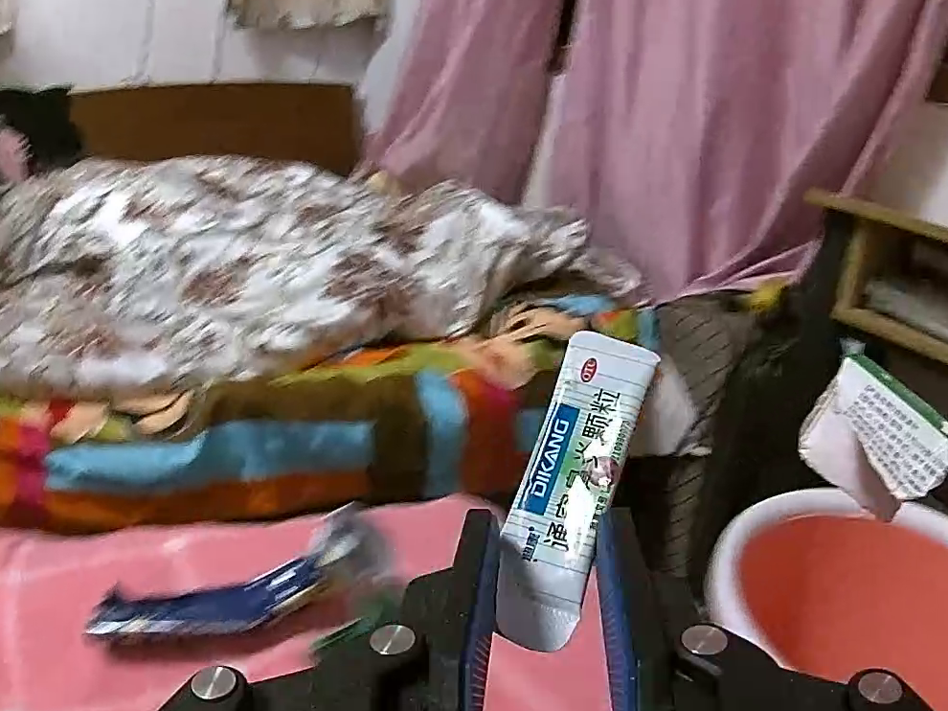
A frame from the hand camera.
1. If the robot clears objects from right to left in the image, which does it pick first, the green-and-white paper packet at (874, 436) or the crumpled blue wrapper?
the green-and-white paper packet
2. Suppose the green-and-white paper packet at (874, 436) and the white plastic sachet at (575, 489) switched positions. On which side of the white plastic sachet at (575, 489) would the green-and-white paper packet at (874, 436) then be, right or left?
left
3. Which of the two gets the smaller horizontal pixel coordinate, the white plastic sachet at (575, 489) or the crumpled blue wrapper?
the crumpled blue wrapper
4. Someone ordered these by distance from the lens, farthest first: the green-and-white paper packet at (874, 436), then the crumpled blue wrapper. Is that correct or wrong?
wrong
